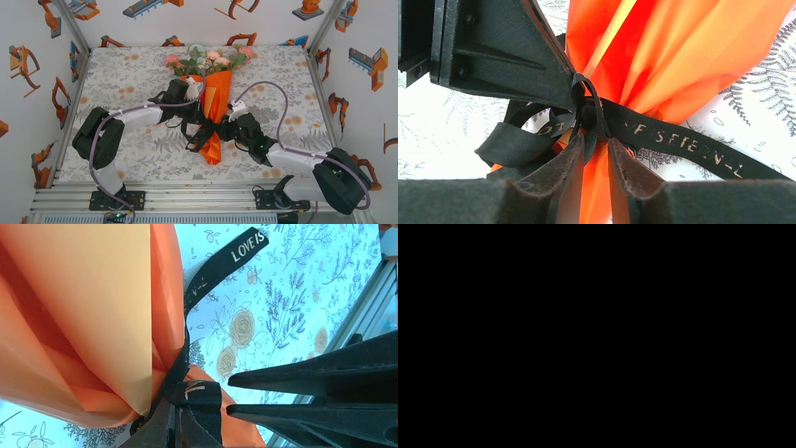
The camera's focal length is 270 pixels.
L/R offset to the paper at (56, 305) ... Left: 5 centimetres.
